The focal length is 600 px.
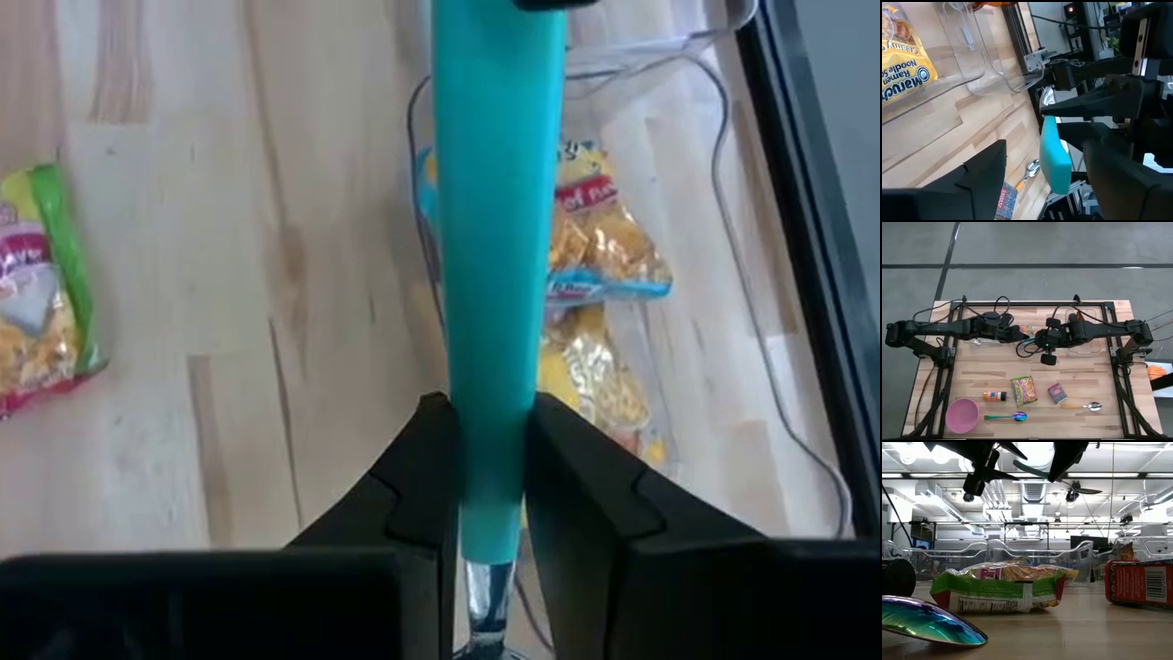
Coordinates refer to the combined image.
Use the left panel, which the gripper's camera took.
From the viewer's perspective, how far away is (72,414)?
0.288m

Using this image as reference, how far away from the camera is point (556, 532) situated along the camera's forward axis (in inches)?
3.48

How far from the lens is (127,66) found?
32.0 centimetres

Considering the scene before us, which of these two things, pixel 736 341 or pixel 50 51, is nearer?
pixel 50 51

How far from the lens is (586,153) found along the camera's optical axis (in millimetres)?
323

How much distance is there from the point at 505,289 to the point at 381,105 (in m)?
0.301

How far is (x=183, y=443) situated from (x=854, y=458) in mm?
421

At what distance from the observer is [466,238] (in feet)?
0.277

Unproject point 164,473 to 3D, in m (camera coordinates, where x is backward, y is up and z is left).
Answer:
(-0.296, -0.071, 0.136)

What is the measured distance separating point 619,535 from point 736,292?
1.286 feet

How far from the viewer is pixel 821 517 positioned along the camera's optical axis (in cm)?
39.9

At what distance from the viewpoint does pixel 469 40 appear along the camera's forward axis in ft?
0.221

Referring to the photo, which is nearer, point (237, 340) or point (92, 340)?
point (92, 340)

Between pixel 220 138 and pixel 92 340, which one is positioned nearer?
pixel 92 340

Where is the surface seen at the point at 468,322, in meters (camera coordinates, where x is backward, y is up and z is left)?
(-0.092, 0.001, -0.004)

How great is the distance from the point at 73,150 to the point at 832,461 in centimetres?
50.4

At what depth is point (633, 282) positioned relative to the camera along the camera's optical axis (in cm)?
30.7
